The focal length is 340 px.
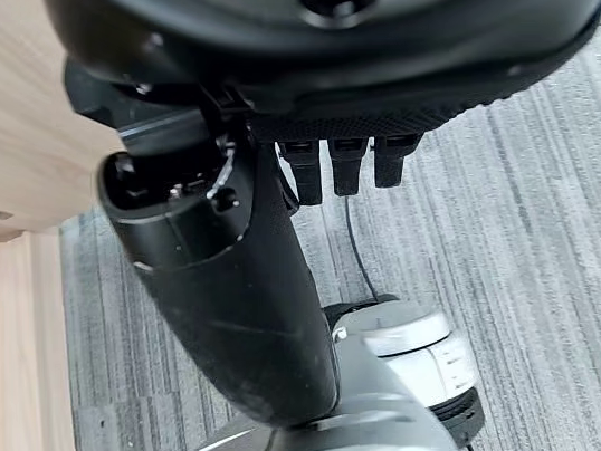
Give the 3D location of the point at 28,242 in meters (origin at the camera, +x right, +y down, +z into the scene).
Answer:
(-0.462, 0.030, 0.585)

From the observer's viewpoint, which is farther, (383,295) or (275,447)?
(383,295)

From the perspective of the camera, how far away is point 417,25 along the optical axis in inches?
1.77

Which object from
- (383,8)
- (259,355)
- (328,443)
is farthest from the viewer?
(328,443)

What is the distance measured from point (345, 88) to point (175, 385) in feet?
2.130

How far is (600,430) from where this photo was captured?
1.577ft

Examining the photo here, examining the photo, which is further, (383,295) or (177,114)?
(383,295)

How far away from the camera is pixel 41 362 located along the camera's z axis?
0.560 meters

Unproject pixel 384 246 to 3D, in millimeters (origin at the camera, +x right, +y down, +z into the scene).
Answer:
(143, 35, 573)

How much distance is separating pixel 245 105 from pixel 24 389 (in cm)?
71.2

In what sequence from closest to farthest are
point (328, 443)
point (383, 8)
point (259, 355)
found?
point (383, 8)
point (259, 355)
point (328, 443)

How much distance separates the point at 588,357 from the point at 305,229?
0.472 meters

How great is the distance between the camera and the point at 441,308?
21.36 inches

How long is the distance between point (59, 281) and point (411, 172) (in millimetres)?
664

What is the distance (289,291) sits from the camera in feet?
0.270

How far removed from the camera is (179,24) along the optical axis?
0.044 meters

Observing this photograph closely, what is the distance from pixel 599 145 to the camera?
21.32 inches

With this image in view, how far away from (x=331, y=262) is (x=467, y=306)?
0.746 feet

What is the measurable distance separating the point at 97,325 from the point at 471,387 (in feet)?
2.014

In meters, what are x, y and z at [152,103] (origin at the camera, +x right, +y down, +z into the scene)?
(-0.026, -0.022, 0.061)

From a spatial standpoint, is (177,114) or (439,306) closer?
(177,114)

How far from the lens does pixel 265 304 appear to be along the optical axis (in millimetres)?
77

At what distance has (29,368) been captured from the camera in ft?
1.805
